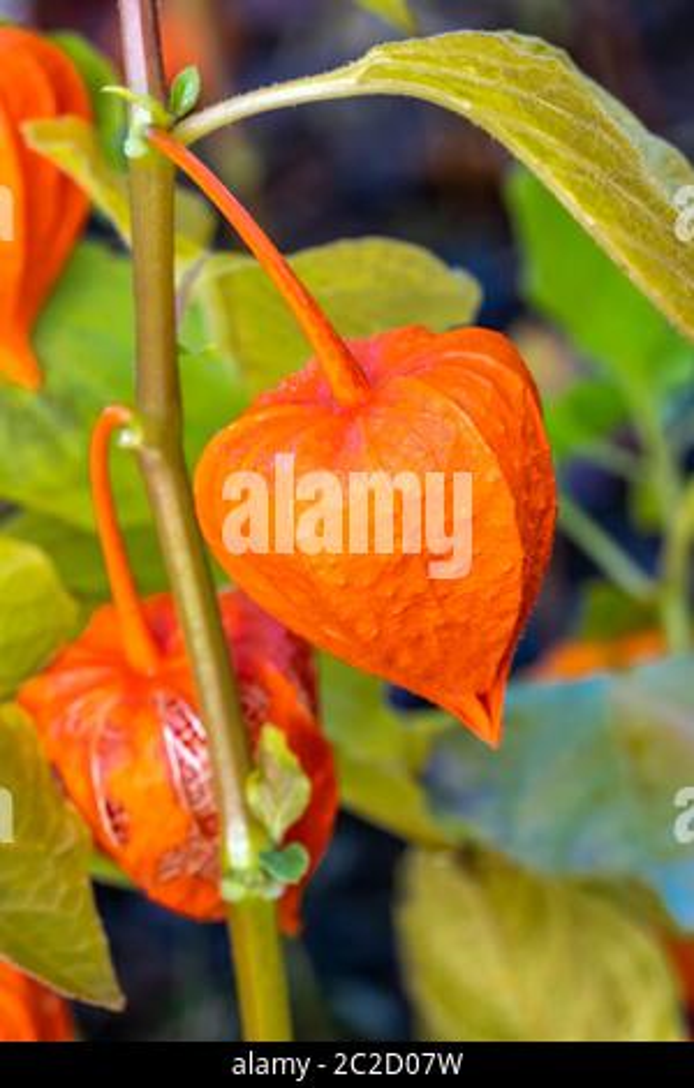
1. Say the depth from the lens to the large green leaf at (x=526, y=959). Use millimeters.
647mm
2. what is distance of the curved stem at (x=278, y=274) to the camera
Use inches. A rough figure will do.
16in
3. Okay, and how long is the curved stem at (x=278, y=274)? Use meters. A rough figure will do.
0.04m
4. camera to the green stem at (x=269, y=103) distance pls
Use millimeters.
411mm
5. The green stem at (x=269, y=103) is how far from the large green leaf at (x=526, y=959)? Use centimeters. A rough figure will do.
28cm
